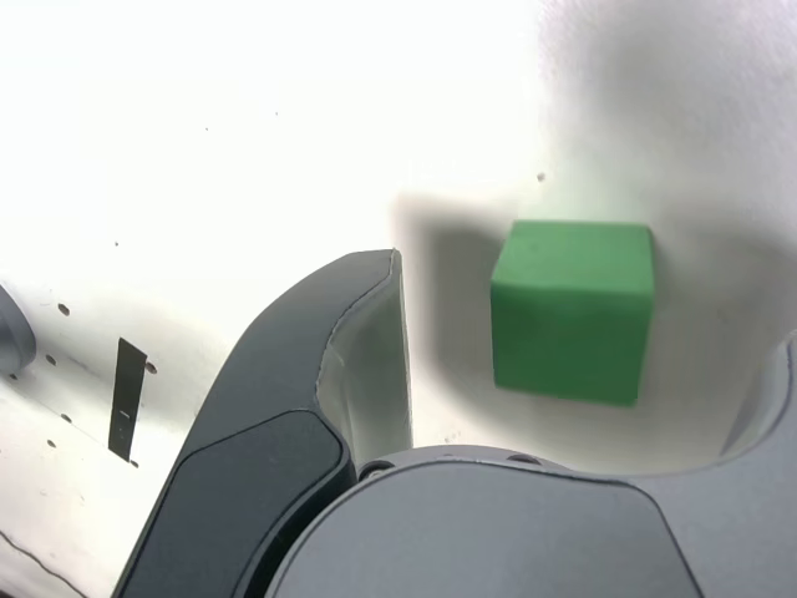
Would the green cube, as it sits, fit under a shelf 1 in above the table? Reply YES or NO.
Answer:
NO
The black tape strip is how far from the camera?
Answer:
The black tape strip has a depth from the camera of 11.7 in.
